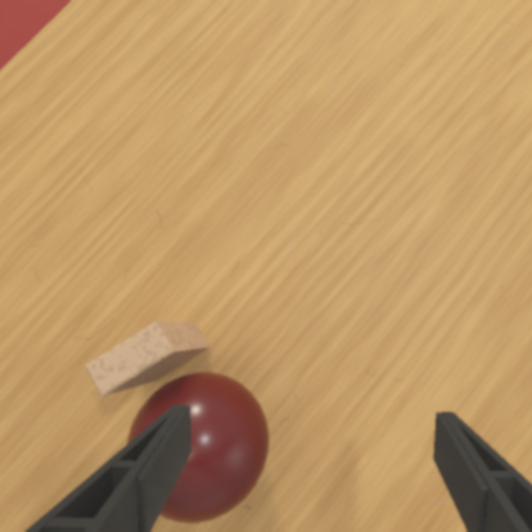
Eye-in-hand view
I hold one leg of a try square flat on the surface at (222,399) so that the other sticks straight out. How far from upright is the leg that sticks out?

56°

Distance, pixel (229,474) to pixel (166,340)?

5 centimetres

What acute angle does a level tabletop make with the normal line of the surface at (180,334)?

0°

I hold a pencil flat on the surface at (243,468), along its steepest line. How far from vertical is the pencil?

40°

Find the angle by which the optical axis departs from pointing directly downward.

11°

